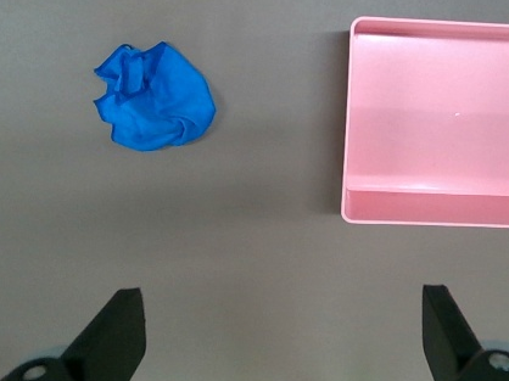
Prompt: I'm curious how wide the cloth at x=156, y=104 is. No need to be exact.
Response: 15 centimeters

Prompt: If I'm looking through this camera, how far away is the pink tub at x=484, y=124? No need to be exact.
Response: 64 centimeters

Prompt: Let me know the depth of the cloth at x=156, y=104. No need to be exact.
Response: 62 centimeters

